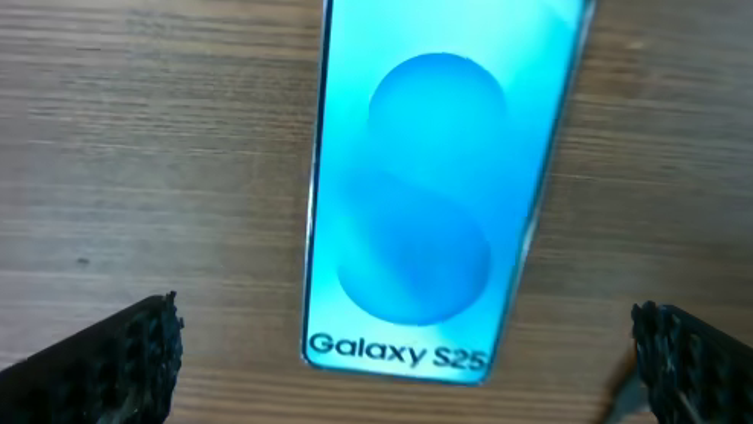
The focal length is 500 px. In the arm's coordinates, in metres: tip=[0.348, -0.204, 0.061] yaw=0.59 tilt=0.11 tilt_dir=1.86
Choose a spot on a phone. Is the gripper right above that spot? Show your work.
Phone: pixel (453, 29)
Where the gripper would land: (409, 194)
Gap right in the picture ≈ 0.012 m
Gap up in the picture ≈ 0.050 m
Picture right, in the arm's axes = (cos(yaw), sin(yaw)) = (cos(0.59), sin(0.59)) = (0.831, 0.556)
Picture up, in the arm's axes = (-sin(yaw), cos(yaw)) = (-0.556, 0.831)
Move = gap right × picture right + gap up × picture up = 0.012 × (0.831, 0.556) + 0.050 × (-0.556, 0.831) = (-0.018, 0.048) m
New position = tip + move = (0.348, -0.204) + (-0.018, 0.048) = (0.330, -0.156) m
Length of the move = √((-0.018)² + 0.048²) = 0.051 m
Lined up (within 0.02 m)? 0.051 ≥ 0.02, so no
